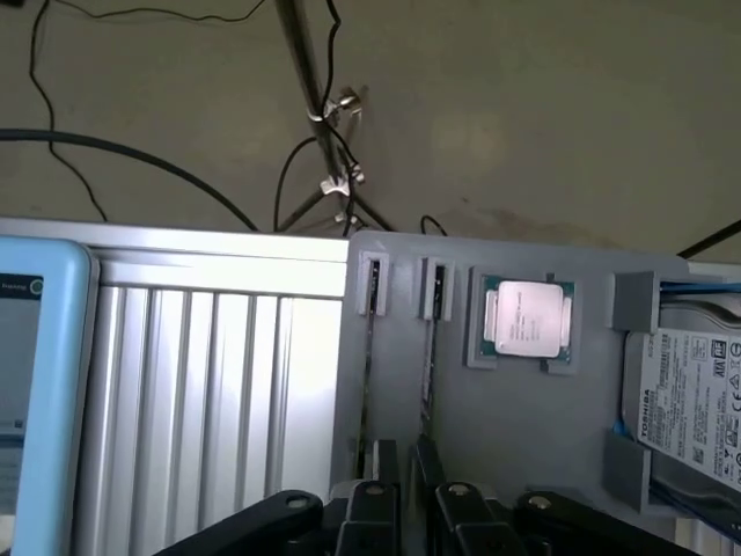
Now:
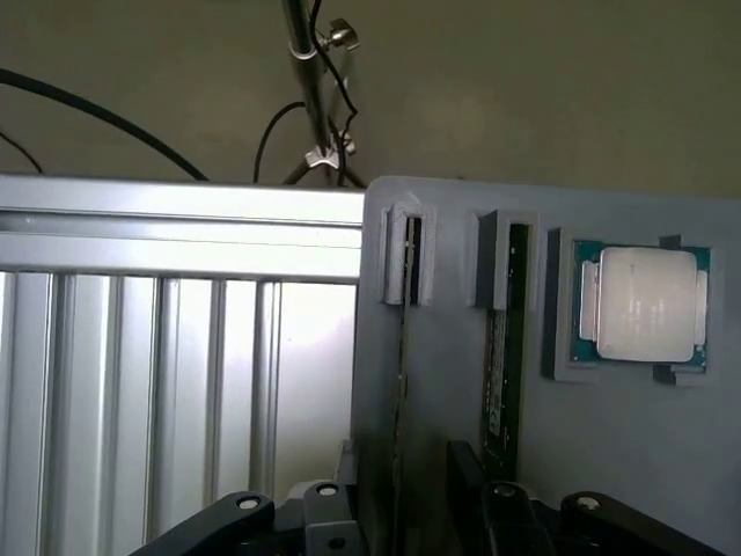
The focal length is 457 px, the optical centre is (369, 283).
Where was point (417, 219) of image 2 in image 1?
[376, 262]
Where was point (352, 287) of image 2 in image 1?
[339, 302]
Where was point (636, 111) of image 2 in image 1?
[630, 142]
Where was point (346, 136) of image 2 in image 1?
[356, 167]
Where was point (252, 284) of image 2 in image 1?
[274, 298]
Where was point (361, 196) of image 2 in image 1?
[347, 242]
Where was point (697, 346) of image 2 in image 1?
[563, 347]
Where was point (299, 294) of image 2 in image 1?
[305, 306]
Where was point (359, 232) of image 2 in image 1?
[345, 265]
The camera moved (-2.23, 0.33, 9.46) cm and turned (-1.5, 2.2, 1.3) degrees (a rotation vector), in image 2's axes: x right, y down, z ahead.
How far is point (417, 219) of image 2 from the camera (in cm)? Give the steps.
Match in image 1: (376, 262)
Lens distortion: small
With the camera's turn undone = (376, 262) rotated by (1.5, -2.2, -1.3) degrees = (358, 250)
Shift in x = 358 - 417 = -59 px
Pixels from centre = 358 - 369 = -11 px
Depth = (focal length × move right - pixels from centre × move ahead) / shift = (457 × (-2.23) - (-11) × 9.46) / (-59) = (-1019.11 - (-104.06)) / (-59) = -915.05 / (-59) = 15.5 cm
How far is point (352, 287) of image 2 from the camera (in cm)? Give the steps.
Match in image 1: (339, 302)
Lens distortion: small
With the camera's turn undone = (339, 302) rotated by (1.5, -2.2, -1.3) degrees = (322, 291)
Shift in x = 322 - 352 = -30 px
Pixels from centre = 322 - 369 = -47 px
Depth = (focal length × move right - pixels from centre × move ahead) / shift = (457 × (-2.23) - (-47) × 9.46) / (-30) = (-1019.11 - (-444.62)) / (-30) = -574.49 / (-30) = 19.1 cm
